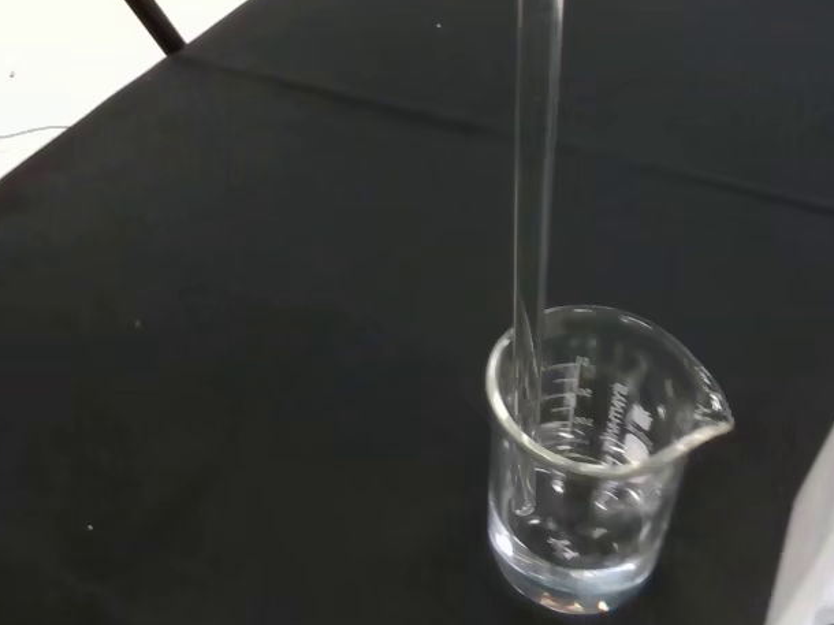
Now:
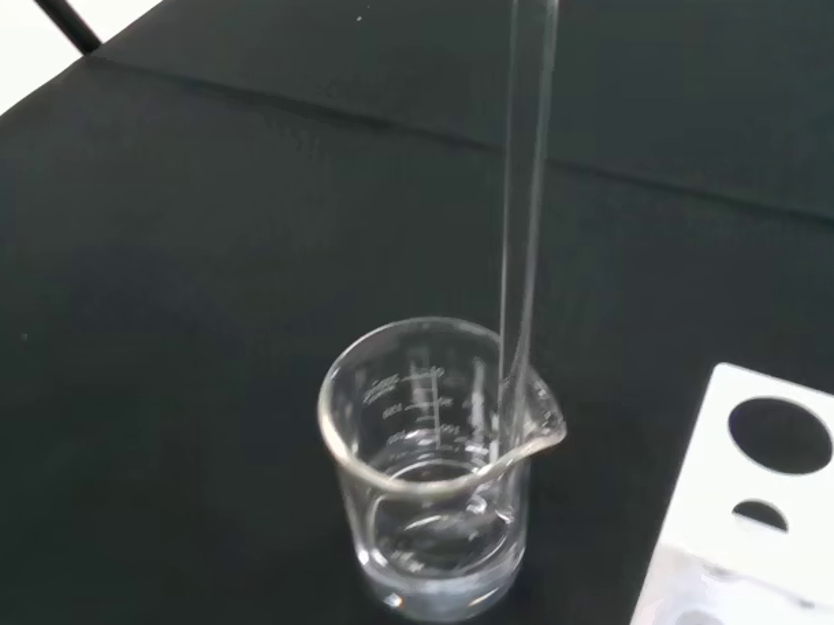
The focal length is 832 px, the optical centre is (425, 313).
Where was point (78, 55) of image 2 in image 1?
[164, 54]
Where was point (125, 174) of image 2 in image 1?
[221, 169]
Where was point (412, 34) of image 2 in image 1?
[494, 44]
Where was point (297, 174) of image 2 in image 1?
[391, 174]
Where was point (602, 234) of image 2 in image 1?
[702, 241]
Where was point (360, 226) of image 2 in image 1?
[458, 226]
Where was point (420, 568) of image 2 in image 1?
[571, 554]
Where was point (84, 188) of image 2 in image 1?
[181, 181]
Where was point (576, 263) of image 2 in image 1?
[678, 268]
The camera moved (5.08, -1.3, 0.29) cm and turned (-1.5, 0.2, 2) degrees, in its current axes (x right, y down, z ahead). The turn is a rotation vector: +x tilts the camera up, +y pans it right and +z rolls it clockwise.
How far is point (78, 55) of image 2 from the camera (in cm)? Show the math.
In image 1: (164, 54)
Lens distortion: small
Without the rotation = (164, 54) rotated by (1.5, -0.2, -2) degrees = (149, 39)
Parallax in x = 149 − 78 = 71 px
Pixels from centre = 149 − 425 = -276 px
Depth = (focal length × move right − pixels from centre × move ahead) / parallax = (832 × 5.08 − (-276) × 0.29) / 71 = (4226.56 − (-80.04)) / 71 = 4306.6 / 71 = 60.7 cm
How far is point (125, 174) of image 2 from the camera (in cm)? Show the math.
In image 1: (221, 169)
Lens distortion: small
Without the rotation = (221, 169) rotated by (1.5, -0.2, -2) degrees = (212, 154)
Parallax in x = 212 − 125 = 87 px
Pixels from centre = 212 − 425 = -213 px
Depth = (focal length × move right − pixels from centre × move ahead) / parallax = (832 × 5.08 − (-213) × 0.29) / 87 = (4226.56 − (-61.77)) / 87 = 4288.33 / 87 = 49.3 cm
